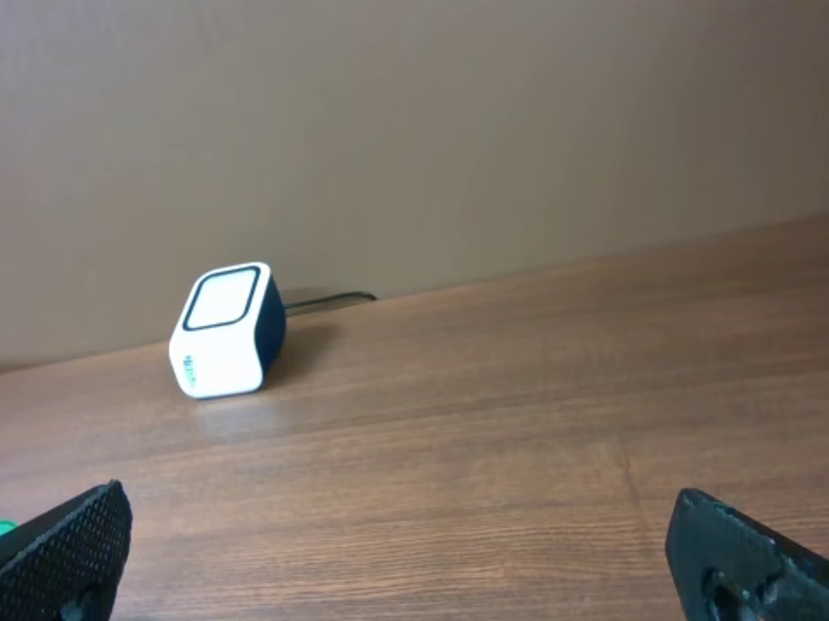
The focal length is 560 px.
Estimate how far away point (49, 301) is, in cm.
68.7
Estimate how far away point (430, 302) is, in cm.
60.2
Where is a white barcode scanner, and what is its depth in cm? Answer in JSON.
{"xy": [228, 333], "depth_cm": 51.1}
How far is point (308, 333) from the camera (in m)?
0.61
